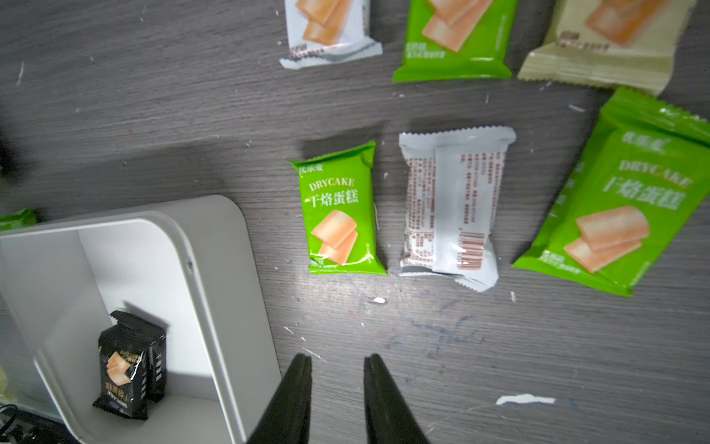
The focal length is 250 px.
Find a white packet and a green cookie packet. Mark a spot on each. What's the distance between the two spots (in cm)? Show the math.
White packet: at (455, 161), depth: about 12.6 cm
Green cookie packet: at (457, 31), depth: about 11.2 cm
Difference in the image plane: about 5.2 cm
Depth difference = 12.6 - 11.2 = 1.4 cm
Total distance = sqrt(difference in the image plane^2 + depth difference^2) = sqrt(5.2^2 + 1.4^2) = 5.4 cm
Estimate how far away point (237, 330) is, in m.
0.167
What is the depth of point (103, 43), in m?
0.181
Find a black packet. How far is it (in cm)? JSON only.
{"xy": [146, 329], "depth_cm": 22.8}
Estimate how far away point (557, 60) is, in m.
0.109
